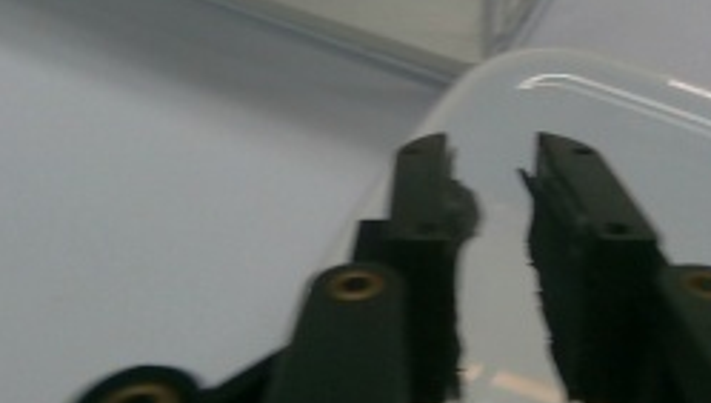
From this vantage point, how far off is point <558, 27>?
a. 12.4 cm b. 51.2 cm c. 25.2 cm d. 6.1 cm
c.
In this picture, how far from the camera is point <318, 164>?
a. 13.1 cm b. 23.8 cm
b.
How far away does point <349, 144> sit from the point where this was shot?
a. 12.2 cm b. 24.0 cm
b.
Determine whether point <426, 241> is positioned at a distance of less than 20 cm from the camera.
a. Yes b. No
a.
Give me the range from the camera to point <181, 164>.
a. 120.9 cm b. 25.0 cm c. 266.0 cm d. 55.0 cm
b.
